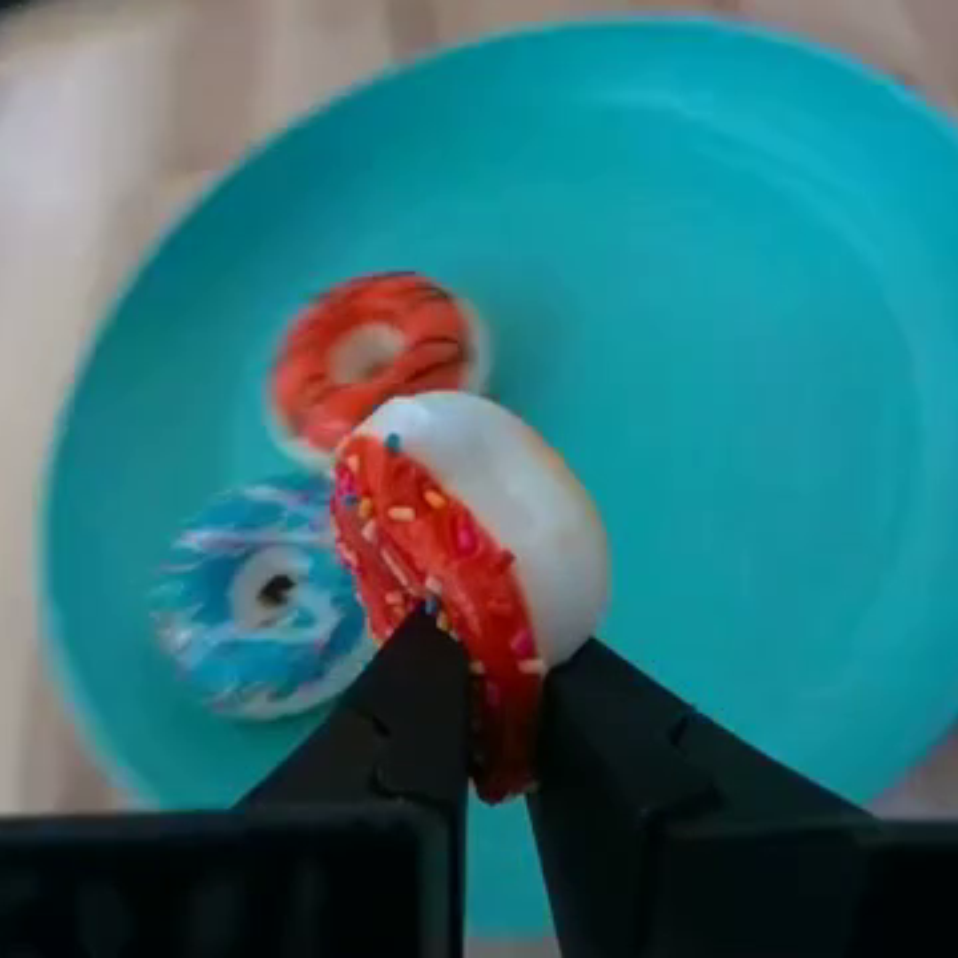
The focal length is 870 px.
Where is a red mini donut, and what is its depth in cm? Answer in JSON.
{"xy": [381, 341], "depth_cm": 19.6}
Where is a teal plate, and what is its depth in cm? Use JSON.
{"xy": [730, 238], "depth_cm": 19.9}
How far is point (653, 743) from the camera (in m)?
0.070
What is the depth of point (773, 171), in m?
0.197
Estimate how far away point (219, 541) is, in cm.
18.5
